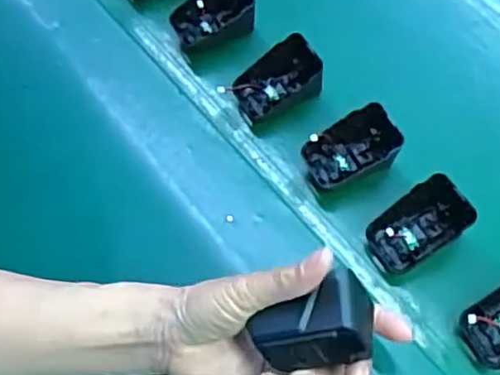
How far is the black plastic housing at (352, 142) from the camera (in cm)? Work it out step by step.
Endpoints: (307, 178), (398, 129)
Actual size ≈ 7.6 cm
Size in pixels = sqrt((398 - 307)^2 + (178 - 129)^2) = 103 px
Focal length ≈ 650 px
Depth = focal length * actual size / size in pixels = 650 * 7.6 / 103 = 48.0 cm
